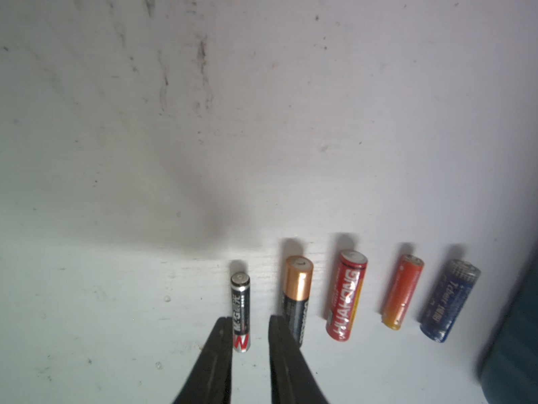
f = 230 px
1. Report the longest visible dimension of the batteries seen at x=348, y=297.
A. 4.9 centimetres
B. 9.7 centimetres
A
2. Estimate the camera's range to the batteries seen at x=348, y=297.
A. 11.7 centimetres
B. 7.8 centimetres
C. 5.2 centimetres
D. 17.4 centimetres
A
